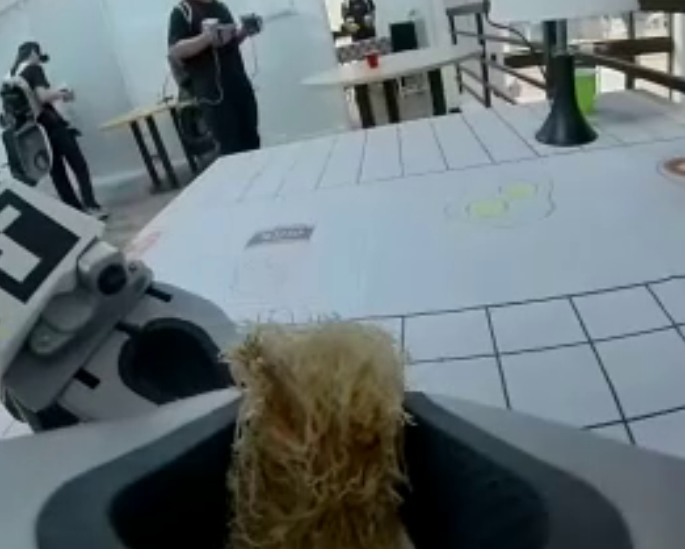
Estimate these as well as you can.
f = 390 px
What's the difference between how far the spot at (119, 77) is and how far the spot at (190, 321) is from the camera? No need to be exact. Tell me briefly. Approximately 334 cm.
